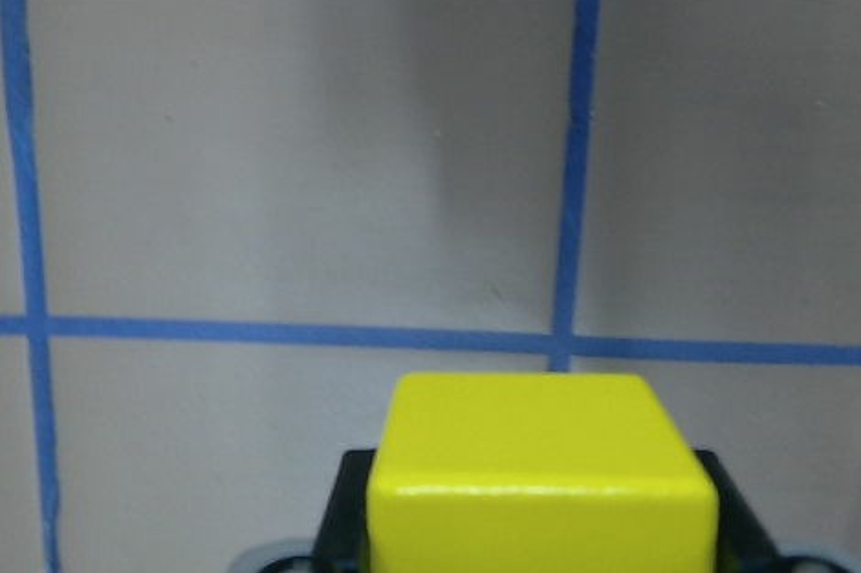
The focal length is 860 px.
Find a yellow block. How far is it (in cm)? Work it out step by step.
Pixel: (543, 504)
Endpoints: (369, 517), (715, 517)
Span in pixels = 715 − 369 = 346 px
Physical span ≈ 5.2 cm
Depth = focal length × physical span / span in pixels = 860 × 5.2 / 346 = 12.9 cm
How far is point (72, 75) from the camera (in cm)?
36.3
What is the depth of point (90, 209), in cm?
37.8
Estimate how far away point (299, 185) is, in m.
0.375
